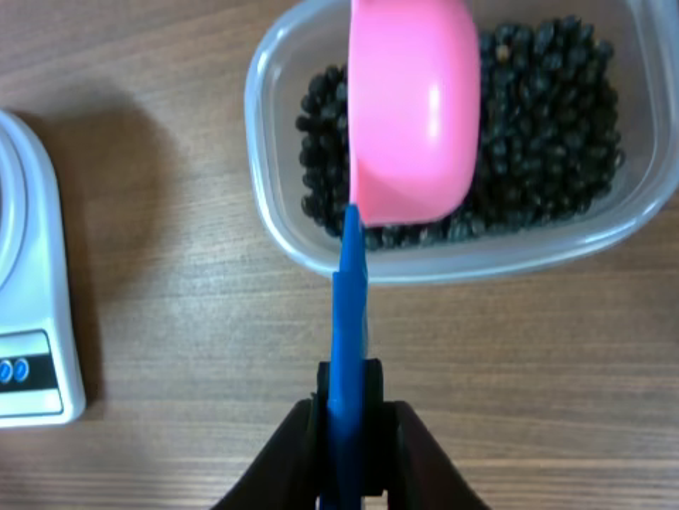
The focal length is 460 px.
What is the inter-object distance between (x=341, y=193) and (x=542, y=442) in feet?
0.519

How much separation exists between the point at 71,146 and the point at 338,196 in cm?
21.1

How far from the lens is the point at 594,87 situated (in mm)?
183

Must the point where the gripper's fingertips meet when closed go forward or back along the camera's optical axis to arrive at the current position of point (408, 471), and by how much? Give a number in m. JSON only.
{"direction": "back", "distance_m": 0.029}

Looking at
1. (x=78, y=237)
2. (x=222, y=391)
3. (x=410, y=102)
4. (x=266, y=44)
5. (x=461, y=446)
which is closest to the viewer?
(x=410, y=102)

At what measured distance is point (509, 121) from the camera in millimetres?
201

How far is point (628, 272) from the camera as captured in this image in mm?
213

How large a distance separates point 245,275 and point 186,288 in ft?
0.137

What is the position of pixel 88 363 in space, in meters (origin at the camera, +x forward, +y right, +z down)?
(0.308, -0.166, 0.072)

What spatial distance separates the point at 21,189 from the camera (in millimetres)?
286

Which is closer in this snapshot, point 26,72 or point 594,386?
point 594,386

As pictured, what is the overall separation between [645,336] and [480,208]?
0.334ft

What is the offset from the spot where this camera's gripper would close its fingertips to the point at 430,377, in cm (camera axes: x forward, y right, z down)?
(14.6, 4.5, 3.0)

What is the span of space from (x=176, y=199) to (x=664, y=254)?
0.268 m

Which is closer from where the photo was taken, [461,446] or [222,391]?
[461,446]

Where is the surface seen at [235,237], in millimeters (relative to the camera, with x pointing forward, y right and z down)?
(276, -62, -11)

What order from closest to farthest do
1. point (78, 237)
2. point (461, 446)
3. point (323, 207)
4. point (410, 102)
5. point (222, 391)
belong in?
point (410, 102)
point (323, 207)
point (461, 446)
point (222, 391)
point (78, 237)

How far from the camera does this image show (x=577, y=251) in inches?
6.27

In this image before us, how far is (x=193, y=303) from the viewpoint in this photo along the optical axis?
0.284 m

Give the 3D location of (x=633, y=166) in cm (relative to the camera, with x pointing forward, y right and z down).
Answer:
(16.8, 11.1, -3.3)

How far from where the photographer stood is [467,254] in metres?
0.170

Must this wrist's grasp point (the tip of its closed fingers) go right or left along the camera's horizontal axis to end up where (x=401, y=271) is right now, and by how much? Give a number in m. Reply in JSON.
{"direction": "right", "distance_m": 0.021}

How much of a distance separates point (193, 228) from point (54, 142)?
126mm

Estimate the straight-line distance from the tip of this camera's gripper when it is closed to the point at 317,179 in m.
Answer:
0.140

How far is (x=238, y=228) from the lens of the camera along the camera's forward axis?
275 millimetres

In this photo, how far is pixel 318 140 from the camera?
216 mm
